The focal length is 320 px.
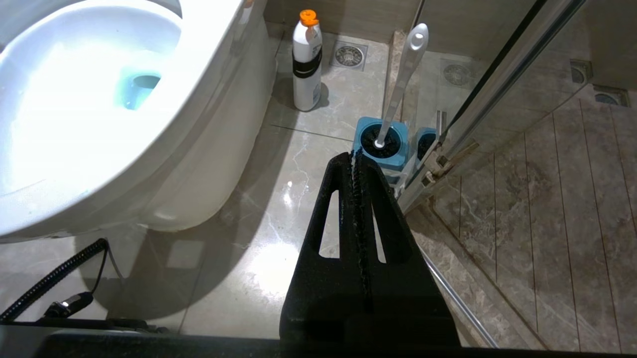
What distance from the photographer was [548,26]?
235mm

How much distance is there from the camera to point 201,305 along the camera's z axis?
0.653 meters

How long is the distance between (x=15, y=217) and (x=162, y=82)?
0.638 feet

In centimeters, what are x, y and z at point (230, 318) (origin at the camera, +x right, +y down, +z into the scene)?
(-18.2, 28.1, 64.6)

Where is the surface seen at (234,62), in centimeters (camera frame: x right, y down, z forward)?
(-12.8, -17.6, 48.0)

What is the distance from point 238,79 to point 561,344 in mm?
821

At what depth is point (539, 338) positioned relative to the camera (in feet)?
2.124

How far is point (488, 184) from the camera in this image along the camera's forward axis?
778mm

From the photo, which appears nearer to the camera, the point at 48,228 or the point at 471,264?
the point at 48,228

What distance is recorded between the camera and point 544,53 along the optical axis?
246mm

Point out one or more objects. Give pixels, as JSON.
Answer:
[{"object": "glass shower partition", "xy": [502, 84]}]

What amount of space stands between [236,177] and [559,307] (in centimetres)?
75.2

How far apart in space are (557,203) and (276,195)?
0.672m

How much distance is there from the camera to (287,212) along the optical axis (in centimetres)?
73.8

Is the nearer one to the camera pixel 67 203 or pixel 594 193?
pixel 67 203

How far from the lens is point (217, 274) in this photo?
67.8 cm

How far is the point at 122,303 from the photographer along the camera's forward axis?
64.8 centimetres

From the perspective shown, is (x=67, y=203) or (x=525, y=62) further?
(x=67, y=203)
